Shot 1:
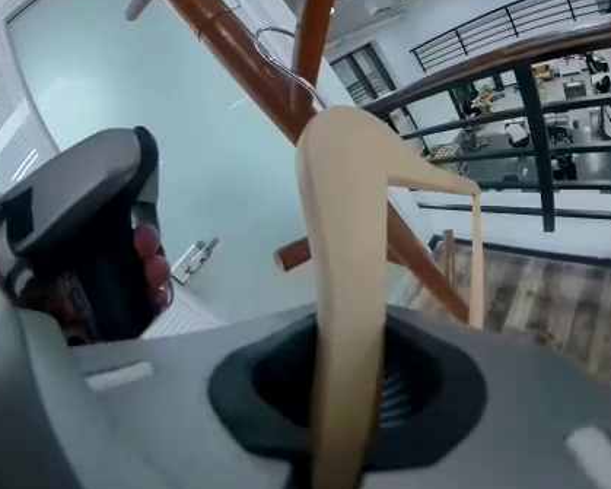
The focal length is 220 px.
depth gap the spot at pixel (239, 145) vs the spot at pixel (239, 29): 0.710 meters
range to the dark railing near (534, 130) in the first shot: 0.463 meters
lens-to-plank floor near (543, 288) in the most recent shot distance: 0.711 meters
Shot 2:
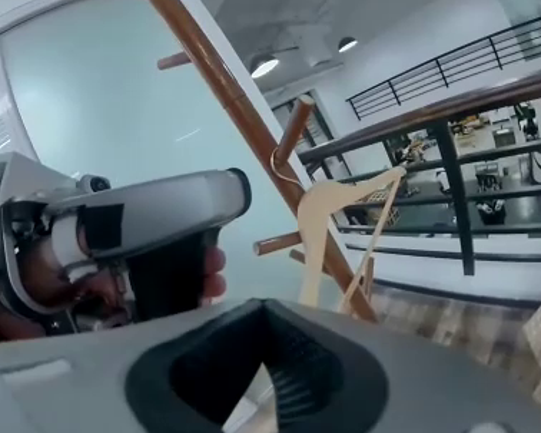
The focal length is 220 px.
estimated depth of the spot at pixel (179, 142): 0.914 meters
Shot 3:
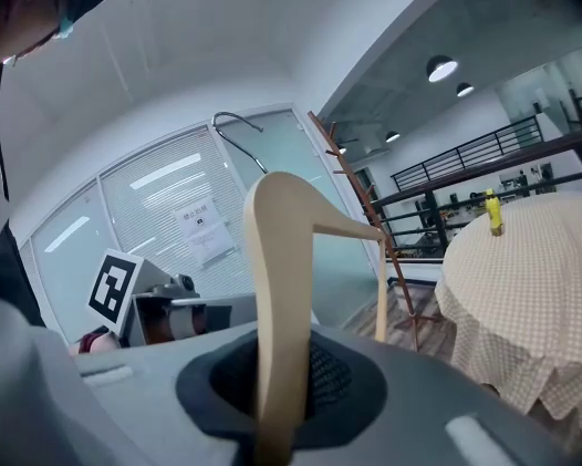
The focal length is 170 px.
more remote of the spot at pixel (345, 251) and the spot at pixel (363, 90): The spot at pixel (363, 90)
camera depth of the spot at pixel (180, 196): 1.229 meters
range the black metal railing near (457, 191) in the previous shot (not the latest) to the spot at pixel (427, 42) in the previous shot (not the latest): 6.289 meters
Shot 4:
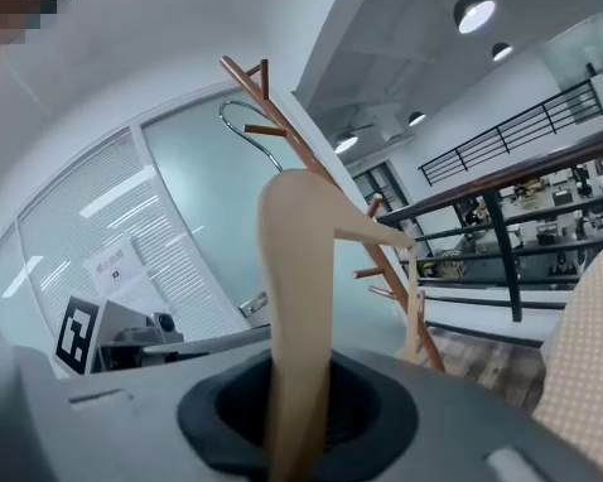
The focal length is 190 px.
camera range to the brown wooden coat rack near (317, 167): 0.396 meters
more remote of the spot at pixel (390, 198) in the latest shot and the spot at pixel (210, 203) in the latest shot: The spot at pixel (390, 198) in the latest shot
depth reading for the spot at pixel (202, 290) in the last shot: 0.935 meters
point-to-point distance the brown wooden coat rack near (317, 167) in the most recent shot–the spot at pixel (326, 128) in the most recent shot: 5.101 meters
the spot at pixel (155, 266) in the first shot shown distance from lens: 0.113 meters
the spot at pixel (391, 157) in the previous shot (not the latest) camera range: 6.818 meters
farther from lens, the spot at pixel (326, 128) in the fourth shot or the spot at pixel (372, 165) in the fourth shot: The spot at pixel (372, 165) in the fourth shot
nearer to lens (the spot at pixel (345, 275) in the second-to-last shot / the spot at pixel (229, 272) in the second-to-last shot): The spot at pixel (229, 272) in the second-to-last shot
